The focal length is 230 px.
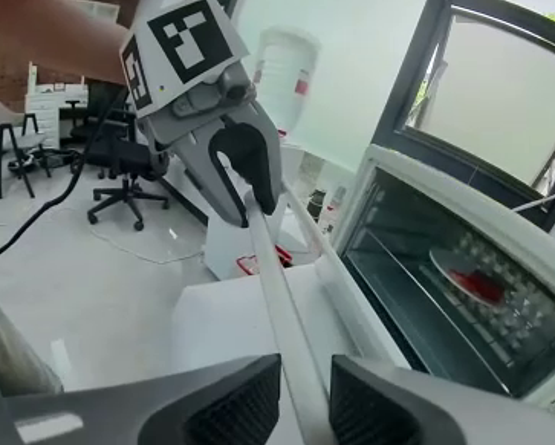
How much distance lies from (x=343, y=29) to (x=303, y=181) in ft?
3.335

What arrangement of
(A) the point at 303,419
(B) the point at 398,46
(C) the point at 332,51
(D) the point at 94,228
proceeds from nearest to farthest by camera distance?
(A) the point at 303,419 → (B) the point at 398,46 → (C) the point at 332,51 → (D) the point at 94,228

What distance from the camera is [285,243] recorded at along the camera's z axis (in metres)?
1.270

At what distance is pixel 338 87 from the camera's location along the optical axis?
1260 millimetres

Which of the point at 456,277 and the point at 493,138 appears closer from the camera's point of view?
the point at 456,277

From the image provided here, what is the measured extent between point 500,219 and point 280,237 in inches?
46.13

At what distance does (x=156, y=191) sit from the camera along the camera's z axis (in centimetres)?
207.1

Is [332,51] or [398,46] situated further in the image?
[332,51]

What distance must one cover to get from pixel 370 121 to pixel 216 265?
1.190 meters

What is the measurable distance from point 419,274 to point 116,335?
114.8 cm

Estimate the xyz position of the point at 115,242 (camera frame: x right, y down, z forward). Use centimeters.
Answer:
(-105.6, 11.1, 137.1)

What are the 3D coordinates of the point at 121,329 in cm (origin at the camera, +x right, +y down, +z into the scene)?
(-70.6, 45.7, 88.2)

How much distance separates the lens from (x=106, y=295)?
1008mm

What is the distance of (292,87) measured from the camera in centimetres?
90.6

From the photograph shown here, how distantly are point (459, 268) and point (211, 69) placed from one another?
42.2 centimetres

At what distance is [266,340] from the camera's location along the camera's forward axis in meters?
0.297

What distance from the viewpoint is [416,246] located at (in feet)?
1.410

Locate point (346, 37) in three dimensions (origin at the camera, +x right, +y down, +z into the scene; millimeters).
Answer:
(378, -1114, 1163)

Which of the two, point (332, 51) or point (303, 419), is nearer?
point (303, 419)

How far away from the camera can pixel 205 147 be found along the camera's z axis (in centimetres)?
20.4

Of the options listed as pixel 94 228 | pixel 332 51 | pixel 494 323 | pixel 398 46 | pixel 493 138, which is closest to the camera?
pixel 494 323

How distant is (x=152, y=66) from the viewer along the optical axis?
147 millimetres

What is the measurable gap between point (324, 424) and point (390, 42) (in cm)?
152.4
